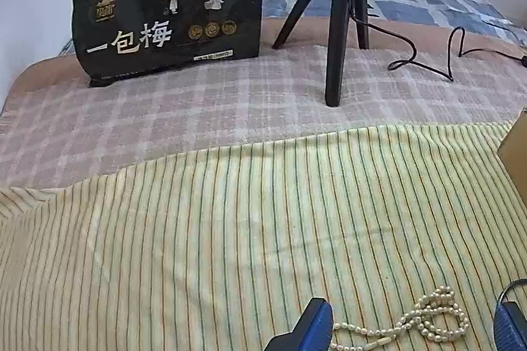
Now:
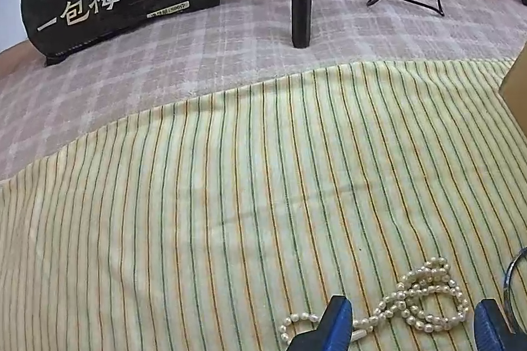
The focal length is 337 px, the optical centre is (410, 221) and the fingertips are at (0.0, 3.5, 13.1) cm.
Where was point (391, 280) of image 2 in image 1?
[410, 302]
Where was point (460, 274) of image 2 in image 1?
[462, 299]
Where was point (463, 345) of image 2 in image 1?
out of view
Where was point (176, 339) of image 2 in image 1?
[236, 341]
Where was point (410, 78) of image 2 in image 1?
[425, 141]
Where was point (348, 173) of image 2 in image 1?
[376, 219]
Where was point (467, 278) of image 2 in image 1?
[468, 302]
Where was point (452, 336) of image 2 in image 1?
[455, 345]
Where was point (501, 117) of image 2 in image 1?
[498, 175]
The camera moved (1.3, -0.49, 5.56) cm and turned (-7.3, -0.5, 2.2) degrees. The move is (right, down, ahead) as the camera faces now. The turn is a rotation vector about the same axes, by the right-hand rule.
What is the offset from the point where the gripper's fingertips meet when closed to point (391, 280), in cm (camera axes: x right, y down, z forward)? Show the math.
In image 1: (410, 302)
Lens distortion: small
Corrected for the turn = (410, 302) rotated by (7.3, 0.5, -2.2) degrees = (415, 258)
Parallax in x = 415 - 391 = 24 px
Pixels from centre = 415 - 410 = 5 px
Depth = (focal length · move right - pixels from centre · move ahead) / parallax = (337 · 1.3 - 5 · 5.56) / 24 = (438.1 - 27.8) / 24 = 410.3 / 24 = 17.1 cm
Right of the camera = (x - centre x) · depth / focal length = (391 - 410) · 17.1 / 337 = -1.0 cm
Down from the camera = (y - centre y) · depth / focal length = (280 - 221) · 17.1 / 337 = 3.0 cm
From the fingertips = (right, down, depth) - fingertips = (-1.0, 3.0, 17.1) - (0.0, 3.5, 13.1) = (-1.0, -0.5, 4.0) cm
Between the fingers? no
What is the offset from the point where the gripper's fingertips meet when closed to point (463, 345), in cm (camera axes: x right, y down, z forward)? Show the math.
In image 1: out of view, so can't triangulate
Depth by eye ≈ 16.4 cm
Right of the camera ≈ 2.7 cm
Down from the camera ≈ 6.4 cm
From the fingertips = (right, down, depth) - fingertips = (2.7, 6.4, 16.4) - (0.0, 3.5, 13.1) = (2.7, 2.9, 3.3) cm
Between the fingers? no
